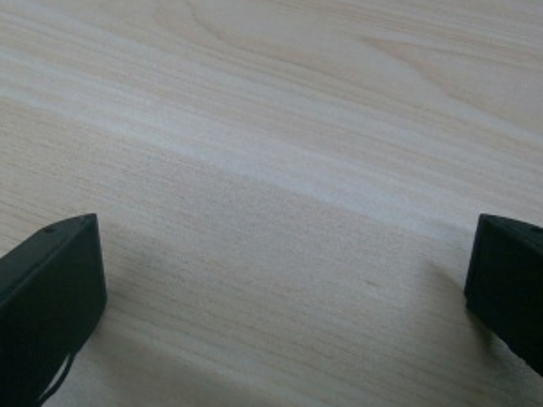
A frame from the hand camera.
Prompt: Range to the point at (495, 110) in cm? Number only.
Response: 13.0

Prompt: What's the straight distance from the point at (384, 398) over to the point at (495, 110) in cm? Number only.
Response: 9.7

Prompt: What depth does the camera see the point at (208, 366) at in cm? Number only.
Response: 9.0

